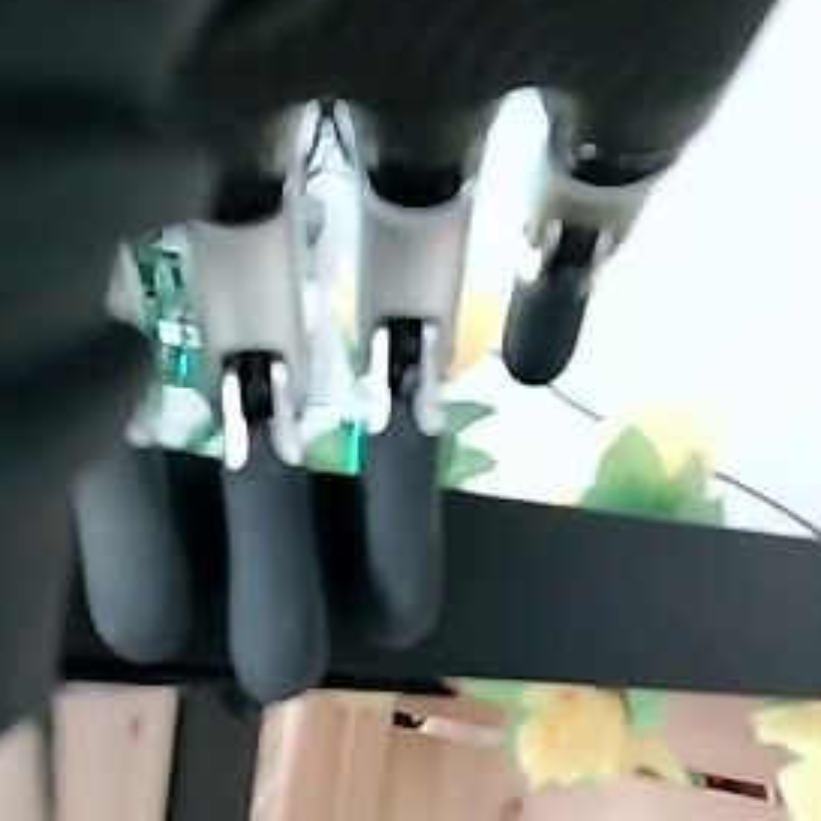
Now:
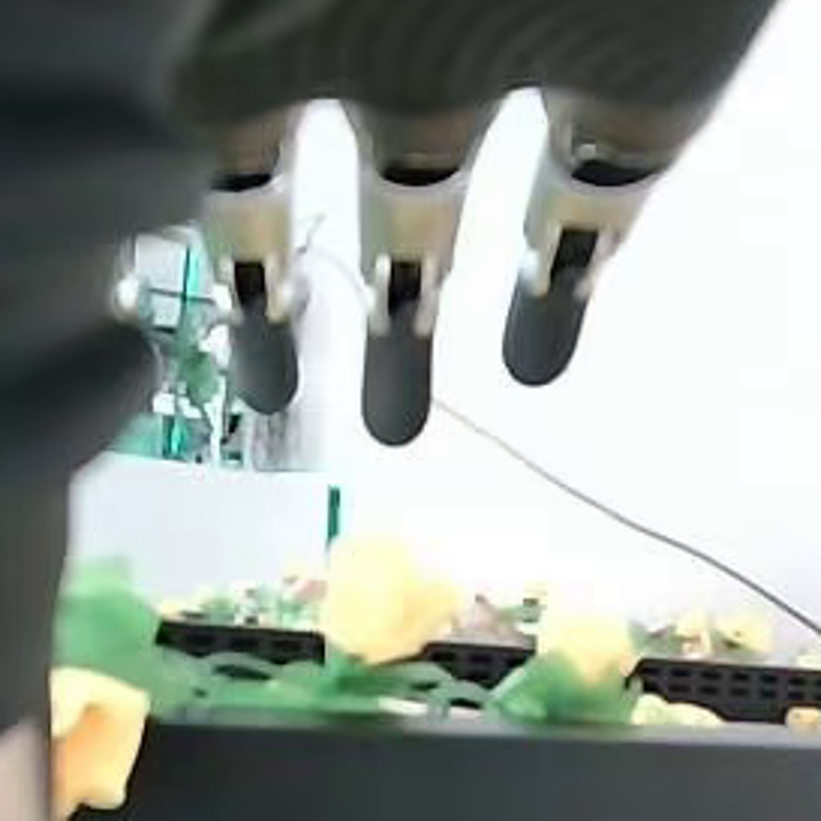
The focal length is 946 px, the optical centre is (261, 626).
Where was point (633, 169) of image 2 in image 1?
on the gripper
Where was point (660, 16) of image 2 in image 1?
on the gripper
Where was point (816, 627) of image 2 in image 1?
out of view
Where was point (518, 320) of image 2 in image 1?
on the gripper
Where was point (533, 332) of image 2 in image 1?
on the gripper
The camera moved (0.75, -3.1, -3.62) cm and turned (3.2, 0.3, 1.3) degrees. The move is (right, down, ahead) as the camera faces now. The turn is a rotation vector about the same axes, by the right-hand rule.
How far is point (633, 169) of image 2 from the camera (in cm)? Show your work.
In image 1: it moves with the camera, so can't triangulate
Depth by eye ≈ 11.5 cm
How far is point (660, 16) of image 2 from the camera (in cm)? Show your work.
In image 1: it moves with the camera, so can't triangulate
Depth by eye ≈ 7.3 cm
